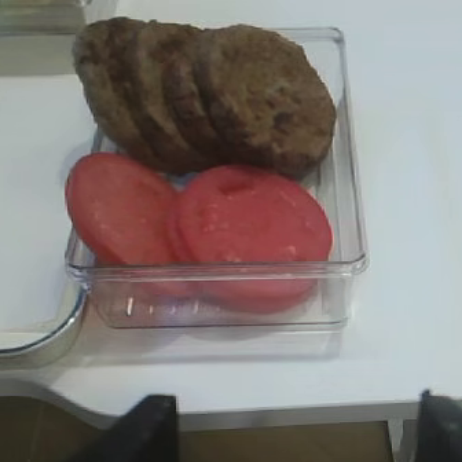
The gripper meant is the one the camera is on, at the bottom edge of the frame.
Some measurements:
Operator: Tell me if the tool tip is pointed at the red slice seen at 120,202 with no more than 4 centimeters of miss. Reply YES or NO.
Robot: NO
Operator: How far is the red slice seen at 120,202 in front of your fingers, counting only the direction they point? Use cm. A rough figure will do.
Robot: 20
